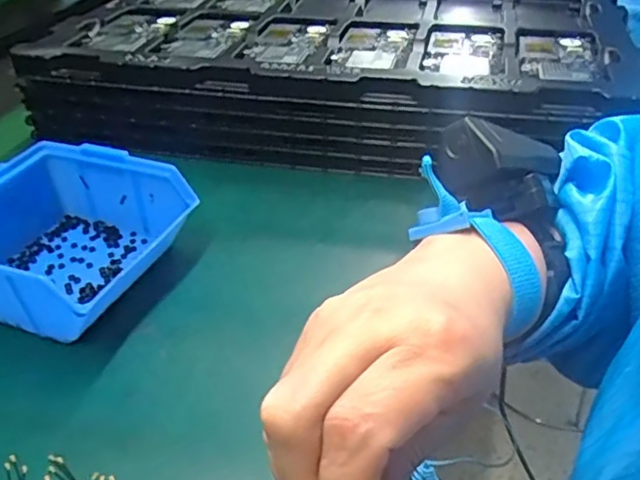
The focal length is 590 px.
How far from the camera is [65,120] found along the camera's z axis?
0.550 m

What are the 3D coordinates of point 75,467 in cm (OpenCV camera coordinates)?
(-12.2, 11.3, 30.0)

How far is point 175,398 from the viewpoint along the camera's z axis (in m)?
0.334

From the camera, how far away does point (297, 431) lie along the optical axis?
0.488 feet

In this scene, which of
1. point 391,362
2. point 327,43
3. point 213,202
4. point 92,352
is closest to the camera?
point 391,362

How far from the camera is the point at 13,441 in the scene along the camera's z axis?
0.313 metres

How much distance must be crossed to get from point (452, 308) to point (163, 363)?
227mm

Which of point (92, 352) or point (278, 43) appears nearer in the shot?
point (92, 352)

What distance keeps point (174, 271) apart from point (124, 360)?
0.079m

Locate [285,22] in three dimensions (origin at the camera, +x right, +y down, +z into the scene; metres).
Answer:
(-0.035, -0.223, 0.600)

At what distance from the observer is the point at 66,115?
21.43 inches

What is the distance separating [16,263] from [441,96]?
33.8cm

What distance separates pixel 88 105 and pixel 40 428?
31.3 cm

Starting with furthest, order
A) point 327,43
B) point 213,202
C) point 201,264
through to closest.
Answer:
1. point 327,43
2. point 213,202
3. point 201,264

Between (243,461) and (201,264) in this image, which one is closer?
(243,461)

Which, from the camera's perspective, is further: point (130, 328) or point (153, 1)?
point (153, 1)

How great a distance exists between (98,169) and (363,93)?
21.2 cm

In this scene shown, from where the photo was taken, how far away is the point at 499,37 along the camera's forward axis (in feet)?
1.818

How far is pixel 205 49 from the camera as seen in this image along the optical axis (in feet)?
1.792

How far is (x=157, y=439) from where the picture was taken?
1.028 ft

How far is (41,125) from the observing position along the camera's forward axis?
0.564m

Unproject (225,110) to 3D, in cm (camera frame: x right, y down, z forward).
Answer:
(-8.1, -11.1, 50.6)

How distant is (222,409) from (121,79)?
314 millimetres
